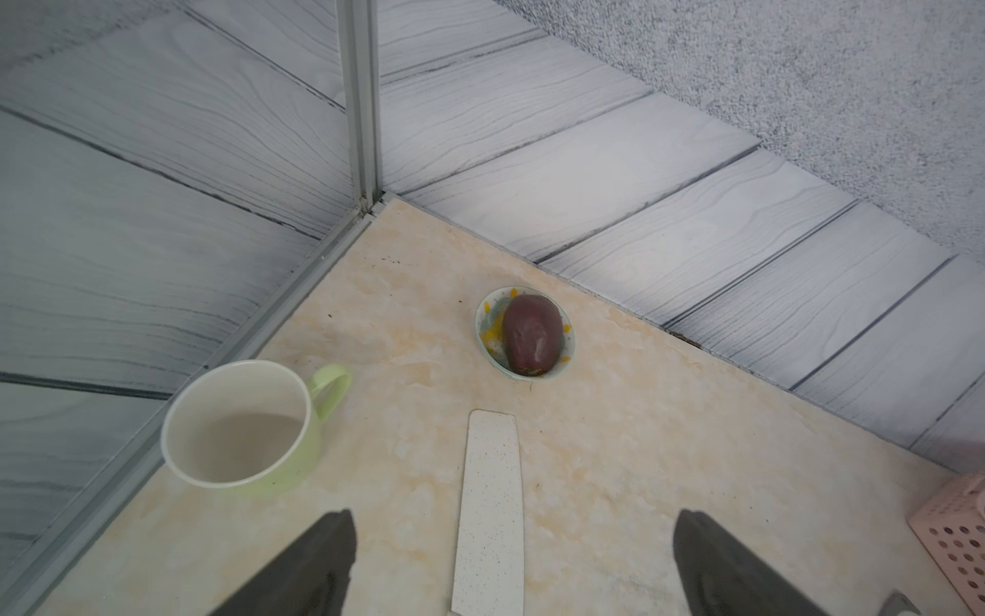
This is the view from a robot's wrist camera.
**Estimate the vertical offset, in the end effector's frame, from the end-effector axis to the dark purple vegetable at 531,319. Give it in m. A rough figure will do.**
0.08m down

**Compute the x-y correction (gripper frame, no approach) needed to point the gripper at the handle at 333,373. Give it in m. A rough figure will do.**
0.13m to the left, 0.07m down

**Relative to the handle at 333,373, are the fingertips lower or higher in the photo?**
Lower

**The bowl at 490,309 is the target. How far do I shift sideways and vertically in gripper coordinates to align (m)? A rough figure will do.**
0.01m to the left, 0.09m down

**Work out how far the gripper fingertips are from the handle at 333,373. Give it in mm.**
Approximately 217mm

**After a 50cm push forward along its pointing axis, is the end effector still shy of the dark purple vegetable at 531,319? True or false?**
False

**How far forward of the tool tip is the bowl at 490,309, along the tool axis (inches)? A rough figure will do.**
Approximately 12in

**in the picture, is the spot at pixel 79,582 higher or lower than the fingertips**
Lower

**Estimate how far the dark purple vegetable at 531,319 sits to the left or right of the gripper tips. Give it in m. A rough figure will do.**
0.03m to the right

